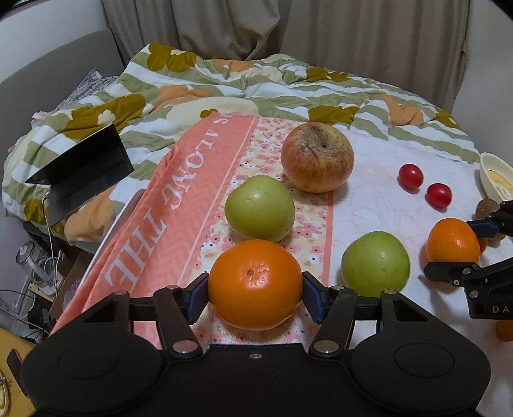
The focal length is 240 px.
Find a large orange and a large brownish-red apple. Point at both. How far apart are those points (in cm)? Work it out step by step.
Large orange: at (255, 281), depth ≈ 12.8 cm
Large brownish-red apple: at (317, 155), depth ≈ 19.6 cm
Offset across the image ≈ 10.4 cm
Depth offset = 19.6 − 12.8 = 6.8 cm
Total distance = √(offset across the image² + depth offset²) = √(10.4² + 6.8²) = 12.4 cm
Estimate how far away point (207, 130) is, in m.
0.30
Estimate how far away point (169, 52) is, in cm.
80.9
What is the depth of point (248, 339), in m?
0.15
